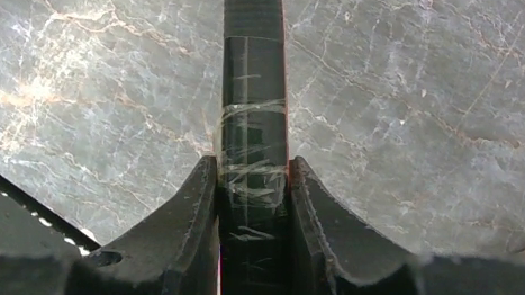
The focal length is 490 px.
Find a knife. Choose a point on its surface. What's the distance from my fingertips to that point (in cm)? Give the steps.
Where the fingertips would meet: pixel (255, 165), depth ~ 15.0 cm
Knife: pixel (253, 30), depth ~ 12.9 cm
Ahead = object depth - fingertip depth = 12.9 - 15.0 = -2.1 cm
Right of the fingertips ~ 0.0 cm
Down from the fingertips ~ -3.8 cm
Distance = sqrt(ahead**2 + right**2 + down**2) = sqrt((-2.1)**2 + 0.0**2 + (-3.8)**2) = 4.3 cm
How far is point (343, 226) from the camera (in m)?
0.091
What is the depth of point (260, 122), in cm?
12.1
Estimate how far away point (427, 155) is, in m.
0.332
